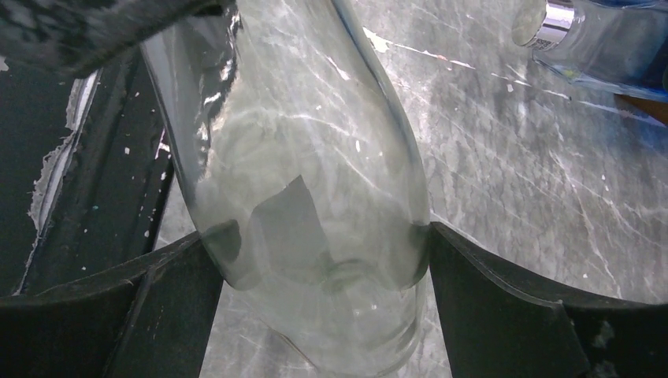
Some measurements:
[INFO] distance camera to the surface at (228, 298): 235 millimeters.
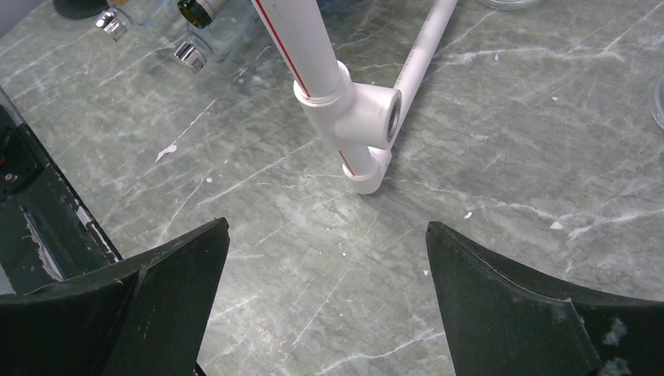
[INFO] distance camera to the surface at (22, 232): 437 millimeters.
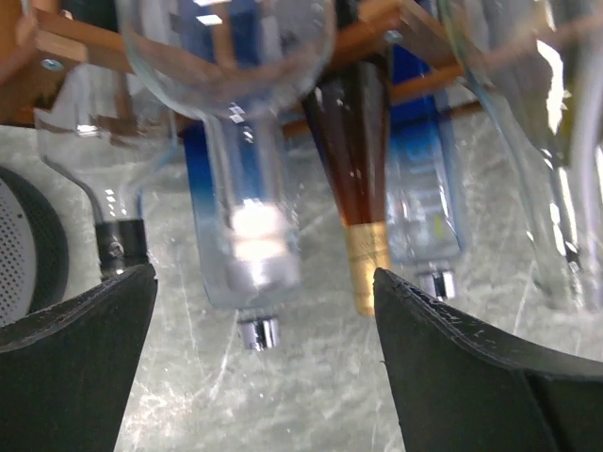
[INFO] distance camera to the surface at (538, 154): 210 millimeters.
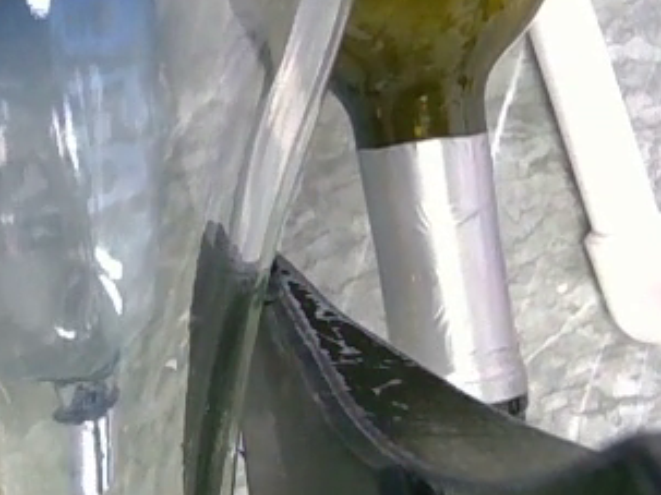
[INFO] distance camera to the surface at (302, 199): 371 millimeters.
